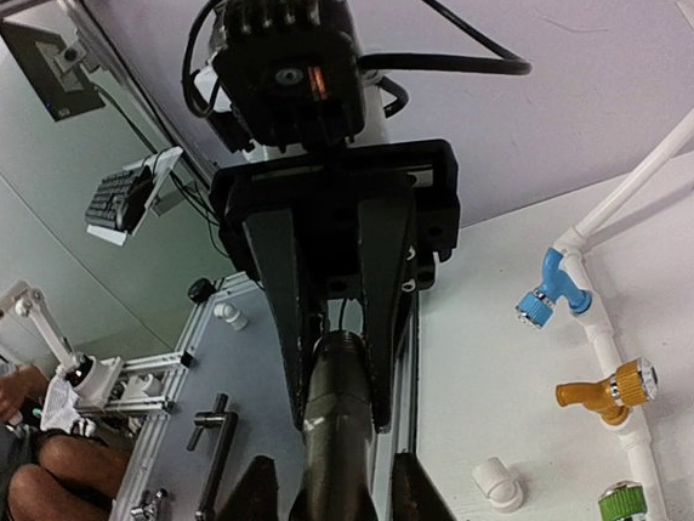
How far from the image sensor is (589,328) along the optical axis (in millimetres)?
444

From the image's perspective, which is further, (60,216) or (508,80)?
(60,216)

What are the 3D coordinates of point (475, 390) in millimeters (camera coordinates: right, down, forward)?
(165, 166, 504)

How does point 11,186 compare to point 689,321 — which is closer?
point 689,321

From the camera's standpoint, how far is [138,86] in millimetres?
633

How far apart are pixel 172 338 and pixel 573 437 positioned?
180.8cm

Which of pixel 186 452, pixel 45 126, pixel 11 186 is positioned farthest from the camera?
pixel 11 186

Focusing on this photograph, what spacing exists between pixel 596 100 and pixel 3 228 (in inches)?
87.14

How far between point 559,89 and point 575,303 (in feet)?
1.166

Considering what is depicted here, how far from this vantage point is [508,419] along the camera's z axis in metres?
0.449

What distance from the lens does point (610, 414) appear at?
323 mm

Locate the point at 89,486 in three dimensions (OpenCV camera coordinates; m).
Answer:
(-0.534, 0.473, 0.669)

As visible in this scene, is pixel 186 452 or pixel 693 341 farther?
pixel 186 452

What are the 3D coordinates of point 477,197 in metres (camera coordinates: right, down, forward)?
(0.235, -0.113, 0.724)

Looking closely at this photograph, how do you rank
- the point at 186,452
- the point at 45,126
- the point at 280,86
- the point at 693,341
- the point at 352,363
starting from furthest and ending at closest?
1. the point at 45,126
2. the point at 186,452
3. the point at 693,341
4. the point at 352,363
5. the point at 280,86

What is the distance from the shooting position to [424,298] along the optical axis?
67.1cm

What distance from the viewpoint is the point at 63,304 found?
1792 mm

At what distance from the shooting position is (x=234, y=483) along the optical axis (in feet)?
1.825

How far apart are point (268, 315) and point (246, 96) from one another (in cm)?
75.5

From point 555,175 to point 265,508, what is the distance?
73.5cm

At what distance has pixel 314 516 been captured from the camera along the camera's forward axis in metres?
0.078

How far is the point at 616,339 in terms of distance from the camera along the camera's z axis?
44.2 cm

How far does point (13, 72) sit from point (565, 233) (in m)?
1.648
